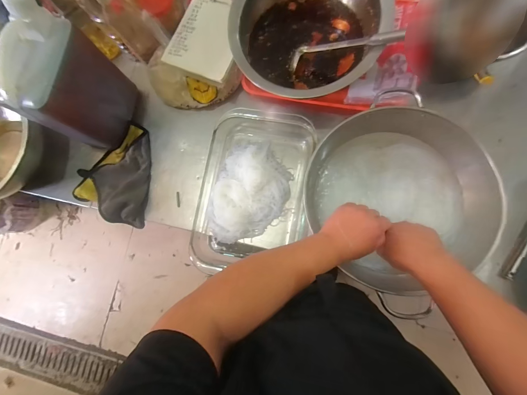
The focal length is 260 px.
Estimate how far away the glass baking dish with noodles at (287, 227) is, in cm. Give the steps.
Edge pixels: (234, 108), (234, 262)
Real span ≈ 35.5 cm
Span in the image = 262 − 108 = 154 px
Distance from the camera = focal length × real span / span in the image = 260 × 35.5 / 154 = 59.9 cm
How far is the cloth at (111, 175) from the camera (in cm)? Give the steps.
Edge pixels: (135, 123), (135, 228)
Real span ≈ 26.3 cm
Span in the image = 228 − 123 = 105 px
Distance from the camera = focal length × real span / span in the image = 260 × 26.3 / 105 = 65.1 cm
